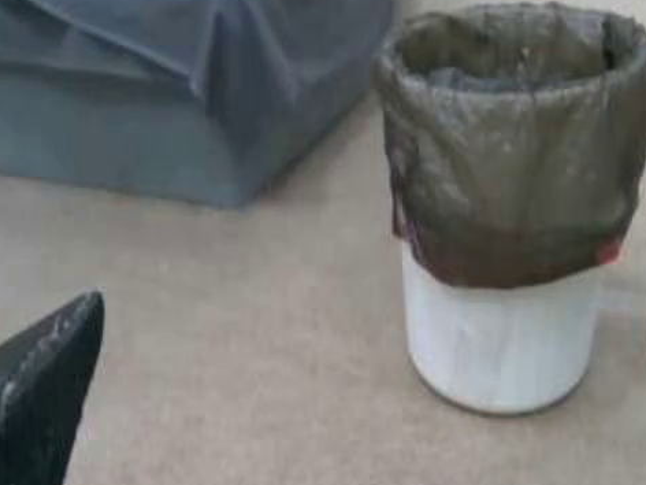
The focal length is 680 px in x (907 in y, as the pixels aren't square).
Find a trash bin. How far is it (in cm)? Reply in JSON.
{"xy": [516, 104], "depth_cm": 53.5}
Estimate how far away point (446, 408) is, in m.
0.706
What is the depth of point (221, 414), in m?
0.730
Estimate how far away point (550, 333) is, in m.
0.646
